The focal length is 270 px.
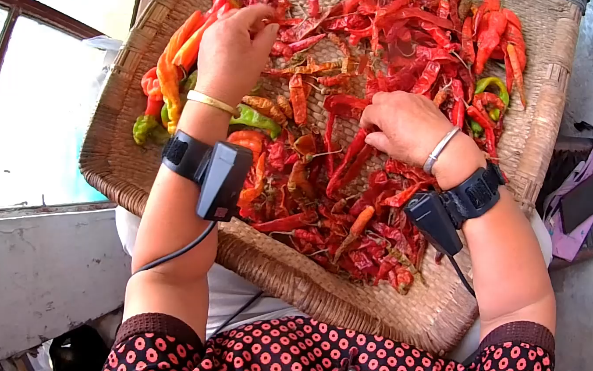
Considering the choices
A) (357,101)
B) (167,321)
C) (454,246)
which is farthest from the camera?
(357,101)

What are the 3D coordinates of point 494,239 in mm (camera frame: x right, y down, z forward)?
(181, 48, 194)

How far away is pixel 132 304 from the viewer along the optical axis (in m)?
0.202

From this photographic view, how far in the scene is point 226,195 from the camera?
224 mm

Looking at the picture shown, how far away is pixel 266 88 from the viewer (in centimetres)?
36.1

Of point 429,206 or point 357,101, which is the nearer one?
point 429,206

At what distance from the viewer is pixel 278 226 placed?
0.361 meters

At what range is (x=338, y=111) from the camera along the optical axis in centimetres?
33.3

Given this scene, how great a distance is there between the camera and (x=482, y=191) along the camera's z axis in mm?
195

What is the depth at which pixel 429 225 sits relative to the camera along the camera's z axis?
225 mm

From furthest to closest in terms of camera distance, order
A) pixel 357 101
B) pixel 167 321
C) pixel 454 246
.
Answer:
pixel 357 101 > pixel 454 246 > pixel 167 321

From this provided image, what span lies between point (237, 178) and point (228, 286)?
8.40 inches

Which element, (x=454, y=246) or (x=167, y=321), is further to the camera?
(x=454, y=246)

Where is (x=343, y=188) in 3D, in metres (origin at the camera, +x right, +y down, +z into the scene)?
(0.063, 0.004, 0.357)

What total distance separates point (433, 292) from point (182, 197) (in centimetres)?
31.6

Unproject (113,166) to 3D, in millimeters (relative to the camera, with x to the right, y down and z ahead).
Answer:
(-279, -31, 344)

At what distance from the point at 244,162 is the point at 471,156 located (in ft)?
0.651

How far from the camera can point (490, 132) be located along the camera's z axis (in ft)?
0.903

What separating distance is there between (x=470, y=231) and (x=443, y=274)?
0.108m

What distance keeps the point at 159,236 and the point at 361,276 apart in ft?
0.876

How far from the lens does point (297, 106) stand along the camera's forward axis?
0.342 meters

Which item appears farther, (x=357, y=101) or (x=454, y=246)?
(x=357, y=101)

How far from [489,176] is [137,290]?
0.343m
